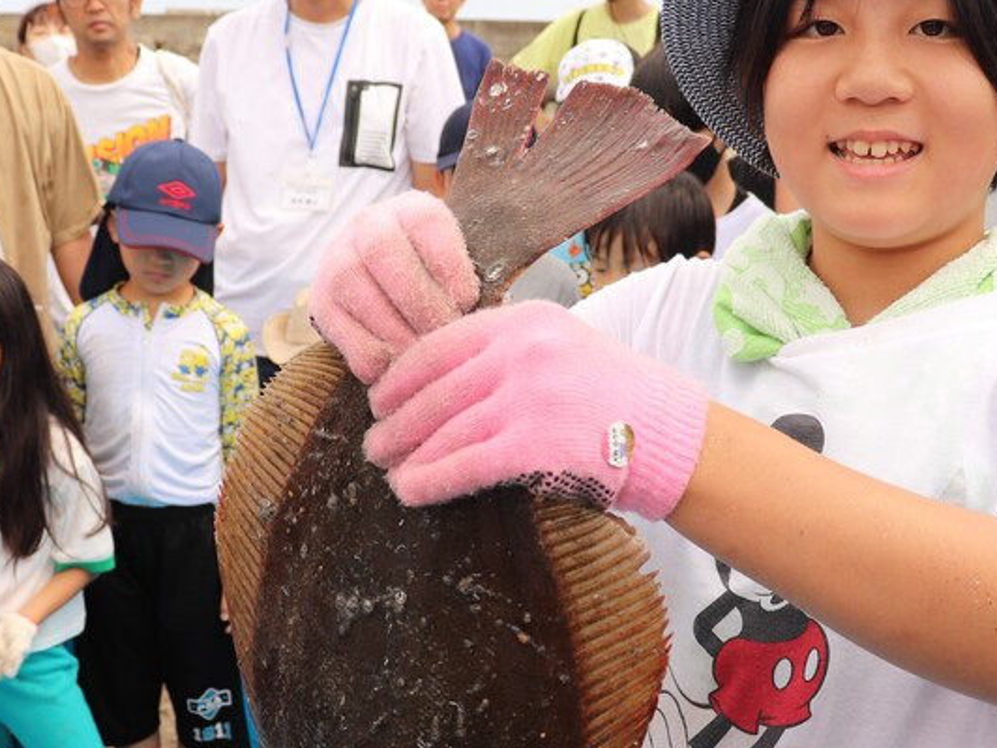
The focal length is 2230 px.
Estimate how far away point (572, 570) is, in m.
1.37
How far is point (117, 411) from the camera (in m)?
2.90
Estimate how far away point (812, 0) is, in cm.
146.3
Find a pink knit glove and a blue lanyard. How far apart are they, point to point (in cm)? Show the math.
Pink knit glove: pixel (536, 413), depth ~ 132.0 cm
Blue lanyard: pixel (330, 72), depth ~ 317.3 cm
Difference across the image ~ 62.2 cm
Depth difference = 317.3 - 132.0 = 185.3 cm
Distance = sqrt(difference across the image**2 + depth difference**2) = sqrt(62.2**2 + 185.3**2) = 195.5 cm
